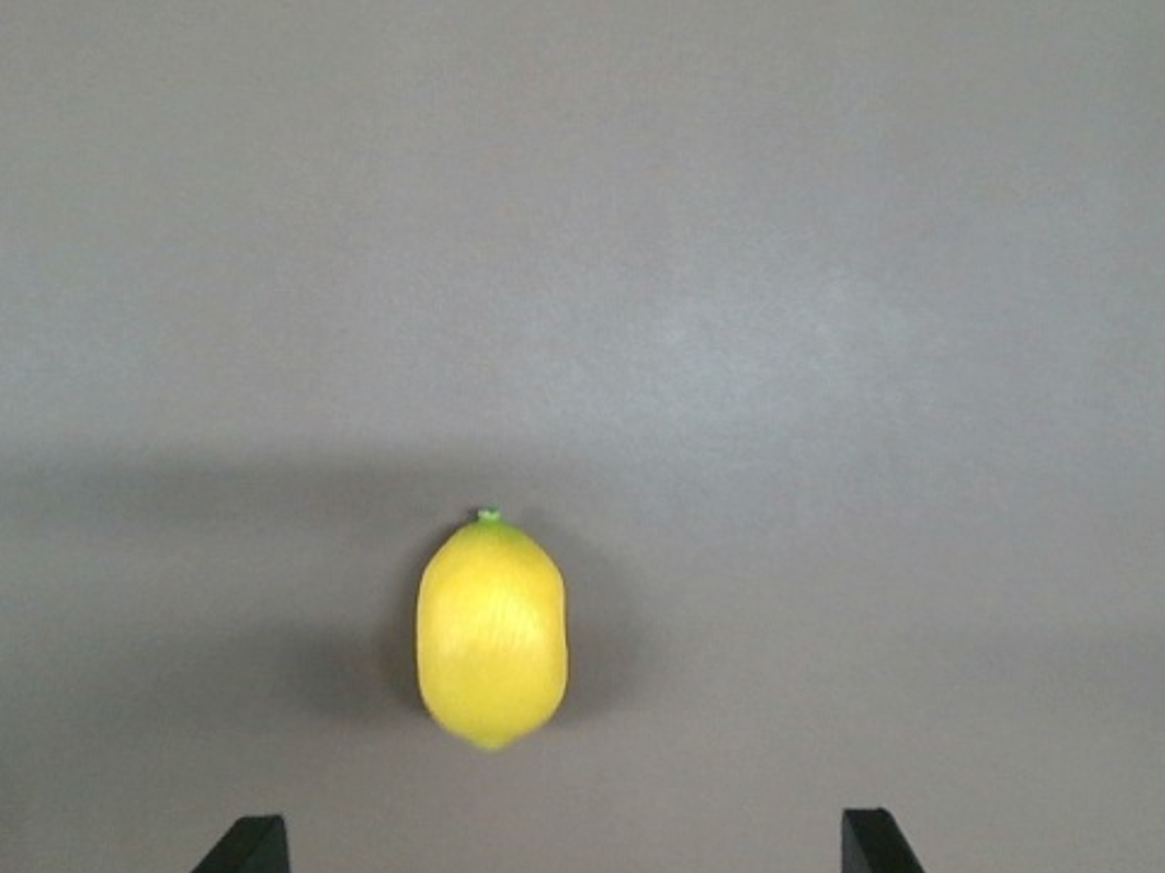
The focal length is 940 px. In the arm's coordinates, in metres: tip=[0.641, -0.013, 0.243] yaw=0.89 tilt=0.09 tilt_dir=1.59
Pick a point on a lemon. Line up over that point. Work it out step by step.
Lemon: at (491, 588)
Where the gripper would land: (559, 607)
Error right in the image ≈ -0.025 m
Error up in the image ≈ 0.010 m
Image right, in the arm's axes = (cos(yaw), sin(yaw)) = (cos(0.89), sin(0.89)) = (0.629, 0.777)
Image up, in the arm's axes = (-sin(yaw), cos(yaw)) = (-0.777, 0.629)
Move = error right · image right + error up · image up = -0.025 · (0.629, 0.777) + 0.010 · (-0.777, 0.629) = (-0.023, -0.013) m
New position = tip + move = (0.641, -0.013) + (-0.023, -0.013) = (0.618, -0.026) m
Distance to move = √((-0.023)² + (-0.013)²) = 0.026 m
Lined up already (within 0.02 m)? 0.026 ≥ 0.02, so no
